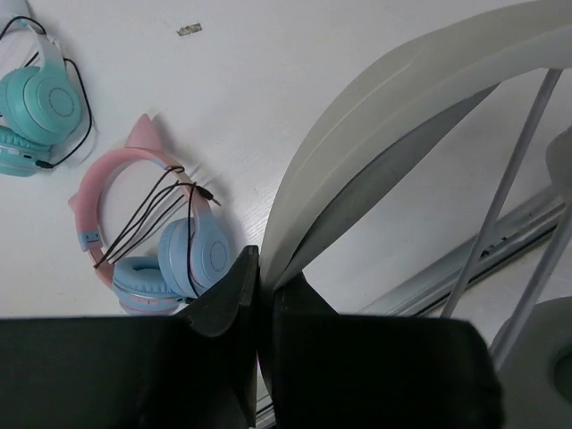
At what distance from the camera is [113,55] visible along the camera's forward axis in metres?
0.436

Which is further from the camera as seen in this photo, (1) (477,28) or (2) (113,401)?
(1) (477,28)

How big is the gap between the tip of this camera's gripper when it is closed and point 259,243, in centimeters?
27.2

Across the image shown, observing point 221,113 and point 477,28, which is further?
point 221,113

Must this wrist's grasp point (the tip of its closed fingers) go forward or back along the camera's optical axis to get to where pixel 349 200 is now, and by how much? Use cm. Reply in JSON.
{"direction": "back", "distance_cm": 5.5}

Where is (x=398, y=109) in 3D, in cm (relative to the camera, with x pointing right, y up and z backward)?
(2.5, 2.4, -7.7)

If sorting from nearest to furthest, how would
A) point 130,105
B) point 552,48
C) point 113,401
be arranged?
point 113,401 < point 552,48 < point 130,105

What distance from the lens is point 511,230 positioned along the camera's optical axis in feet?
1.196

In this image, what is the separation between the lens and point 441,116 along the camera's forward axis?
86 millimetres

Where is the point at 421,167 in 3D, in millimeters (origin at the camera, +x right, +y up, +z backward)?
(145, 54, -376)

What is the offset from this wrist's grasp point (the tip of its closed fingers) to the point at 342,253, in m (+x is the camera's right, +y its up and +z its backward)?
(0.071, -0.024, -0.253)

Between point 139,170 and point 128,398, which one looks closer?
point 128,398

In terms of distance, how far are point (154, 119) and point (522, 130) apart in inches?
16.23

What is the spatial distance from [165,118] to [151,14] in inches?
4.92

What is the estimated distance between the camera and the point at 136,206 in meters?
0.448

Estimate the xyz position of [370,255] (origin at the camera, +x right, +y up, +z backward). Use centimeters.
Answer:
(9.5, -4.2, -39.6)

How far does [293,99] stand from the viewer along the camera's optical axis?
396 millimetres

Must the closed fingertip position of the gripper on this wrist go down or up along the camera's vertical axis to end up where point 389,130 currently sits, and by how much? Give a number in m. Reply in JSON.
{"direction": "up", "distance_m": 0.036}

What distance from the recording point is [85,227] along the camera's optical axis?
17.19 inches

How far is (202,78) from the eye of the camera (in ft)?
1.363

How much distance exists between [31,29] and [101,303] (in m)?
0.351

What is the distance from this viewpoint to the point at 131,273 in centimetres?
38.2

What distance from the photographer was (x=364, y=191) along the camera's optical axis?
95 millimetres

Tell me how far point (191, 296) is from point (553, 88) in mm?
428

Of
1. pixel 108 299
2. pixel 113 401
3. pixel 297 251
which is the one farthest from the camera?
pixel 108 299

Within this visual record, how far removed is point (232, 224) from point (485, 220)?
0.281m

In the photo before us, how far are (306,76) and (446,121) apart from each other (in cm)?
33.2
